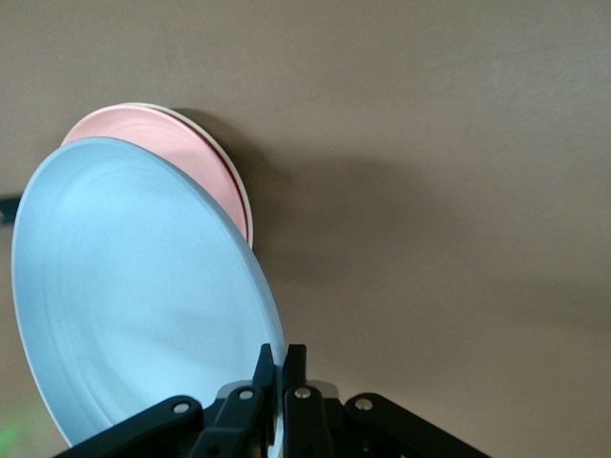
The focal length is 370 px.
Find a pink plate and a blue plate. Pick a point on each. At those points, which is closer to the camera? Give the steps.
Pink plate: at (149, 128), depth ≈ 29.0 cm
Blue plate: at (145, 305), depth ≈ 20.5 cm
Depths: 20.5 < 29.0
Closer to the camera: blue plate
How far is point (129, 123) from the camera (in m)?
0.291
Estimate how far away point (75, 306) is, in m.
0.224
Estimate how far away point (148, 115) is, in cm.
28.2
